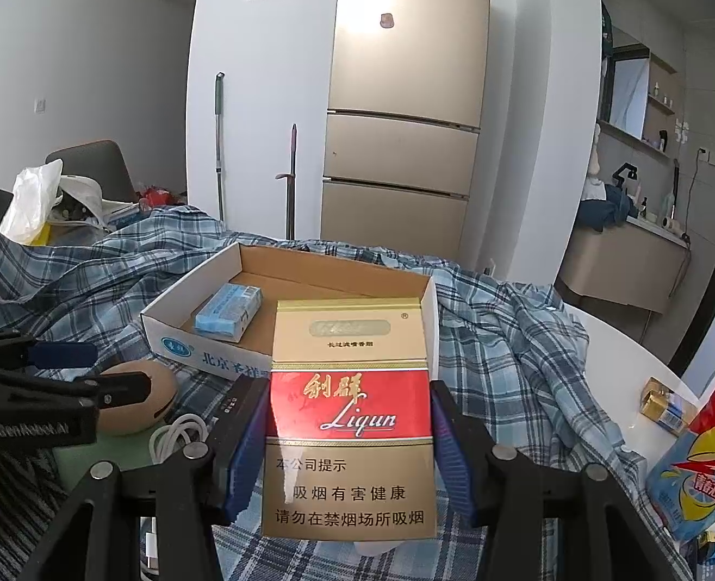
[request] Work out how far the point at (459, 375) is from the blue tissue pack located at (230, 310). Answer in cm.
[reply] They're about 21.5 cm apart.
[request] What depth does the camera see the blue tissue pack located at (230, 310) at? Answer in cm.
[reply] Close to 28.8 cm.
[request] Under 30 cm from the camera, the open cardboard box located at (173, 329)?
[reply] yes
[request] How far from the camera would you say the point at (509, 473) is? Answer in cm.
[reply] It's about 6.5 cm away.
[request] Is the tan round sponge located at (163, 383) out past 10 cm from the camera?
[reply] yes
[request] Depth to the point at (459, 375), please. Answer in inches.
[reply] About 11.2 in.
